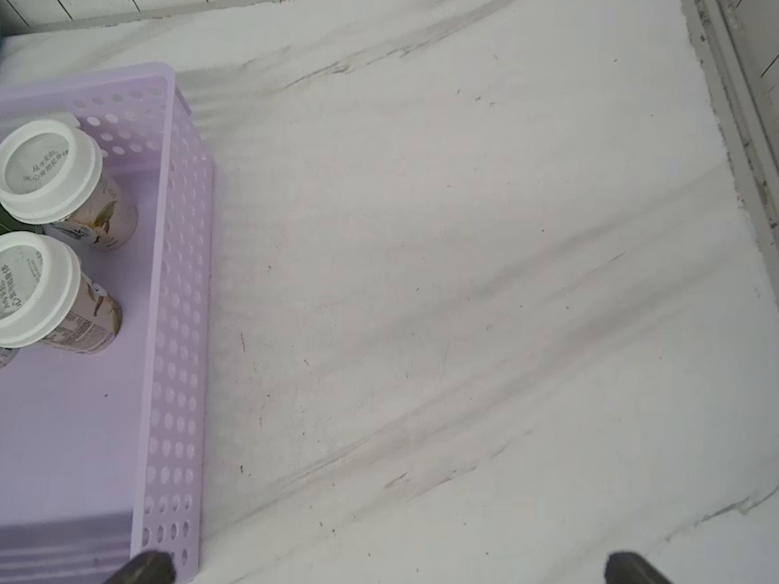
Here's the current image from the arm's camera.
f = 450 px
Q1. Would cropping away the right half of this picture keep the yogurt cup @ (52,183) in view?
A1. yes

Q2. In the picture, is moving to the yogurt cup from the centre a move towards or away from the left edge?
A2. towards

